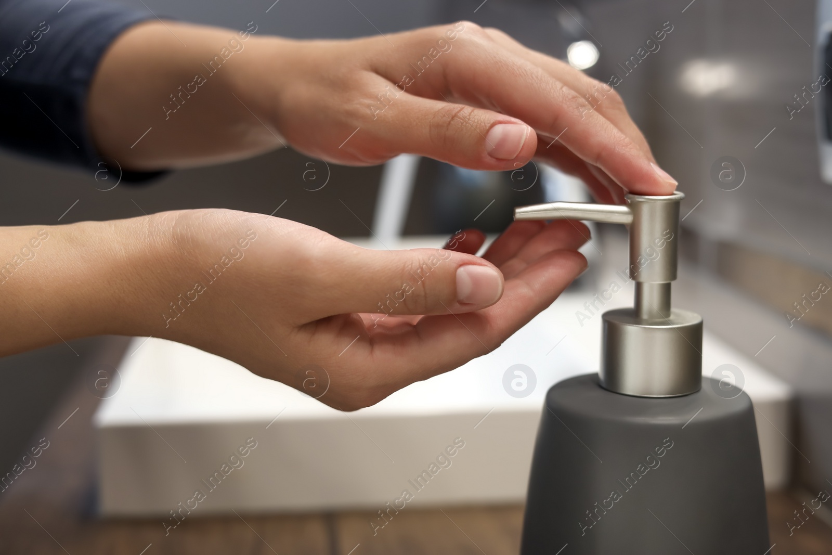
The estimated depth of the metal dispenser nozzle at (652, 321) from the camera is fifteen inches.
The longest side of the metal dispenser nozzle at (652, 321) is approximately three inches.
